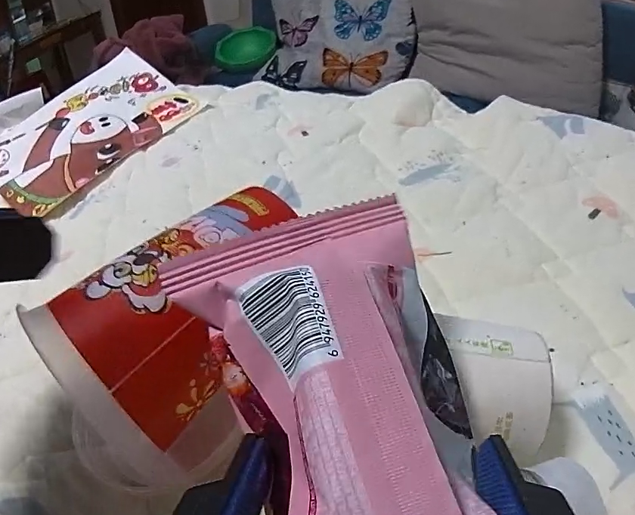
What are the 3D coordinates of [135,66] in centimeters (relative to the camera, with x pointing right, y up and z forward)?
(-24.9, 26.4, 56.3)

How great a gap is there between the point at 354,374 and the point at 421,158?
11.44 inches

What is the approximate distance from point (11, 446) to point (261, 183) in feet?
0.865

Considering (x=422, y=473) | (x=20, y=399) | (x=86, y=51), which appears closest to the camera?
(x=422, y=473)

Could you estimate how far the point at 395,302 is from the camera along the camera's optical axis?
121 mm

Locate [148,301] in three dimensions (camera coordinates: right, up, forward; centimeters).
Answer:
(-6.0, -1.4, 15.7)

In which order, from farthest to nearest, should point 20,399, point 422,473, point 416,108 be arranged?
point 416,108, point 20,399, point 422,473

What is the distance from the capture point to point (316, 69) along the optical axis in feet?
4.860

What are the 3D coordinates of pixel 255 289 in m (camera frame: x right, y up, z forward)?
(-0.016, -0.008, 0.122)

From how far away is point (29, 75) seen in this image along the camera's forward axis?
2689 millimetres

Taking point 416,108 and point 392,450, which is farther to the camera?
point 416,108

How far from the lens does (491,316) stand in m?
0.231

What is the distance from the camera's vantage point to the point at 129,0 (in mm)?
2487

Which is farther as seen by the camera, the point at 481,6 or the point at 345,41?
the point at 345,41

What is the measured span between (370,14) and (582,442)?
5.045 feet

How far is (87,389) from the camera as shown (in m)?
0.137

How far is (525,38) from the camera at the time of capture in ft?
3.781

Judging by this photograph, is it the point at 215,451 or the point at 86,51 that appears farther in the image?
the point at 86,51

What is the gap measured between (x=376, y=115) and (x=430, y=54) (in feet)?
3.639

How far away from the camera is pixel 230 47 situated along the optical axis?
68.78 inches

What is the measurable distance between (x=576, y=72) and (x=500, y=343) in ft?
4.262

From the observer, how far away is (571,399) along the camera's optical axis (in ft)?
0.601

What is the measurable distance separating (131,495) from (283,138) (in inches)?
13.25
